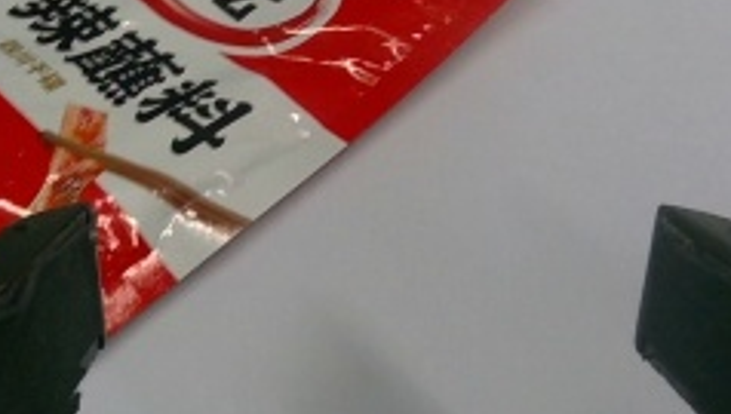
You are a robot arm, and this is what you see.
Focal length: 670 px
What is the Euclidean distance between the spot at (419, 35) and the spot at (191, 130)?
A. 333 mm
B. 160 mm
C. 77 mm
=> C
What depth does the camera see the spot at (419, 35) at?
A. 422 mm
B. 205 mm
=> B
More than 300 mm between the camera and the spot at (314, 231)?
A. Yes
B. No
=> B
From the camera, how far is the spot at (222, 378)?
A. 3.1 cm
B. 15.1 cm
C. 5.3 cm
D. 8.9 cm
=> B
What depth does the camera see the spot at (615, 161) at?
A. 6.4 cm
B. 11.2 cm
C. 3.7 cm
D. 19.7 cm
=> D
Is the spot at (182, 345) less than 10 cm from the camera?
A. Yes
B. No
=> B
